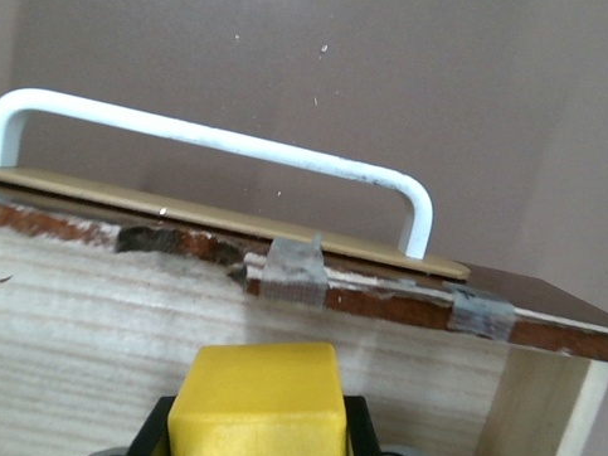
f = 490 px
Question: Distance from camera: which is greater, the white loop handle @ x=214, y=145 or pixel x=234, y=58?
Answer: Of the pair the white loop handle @ x=214, y=145 and pixel x=234, y=58, the one farther out is pixel x=234, y=58.

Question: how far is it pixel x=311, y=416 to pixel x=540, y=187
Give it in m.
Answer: Taking depth into account, pixel x=311, y=416 and pixel x=540, y=187 are 0.274 m apart.

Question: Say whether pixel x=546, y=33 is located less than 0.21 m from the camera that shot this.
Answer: No

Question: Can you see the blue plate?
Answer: No

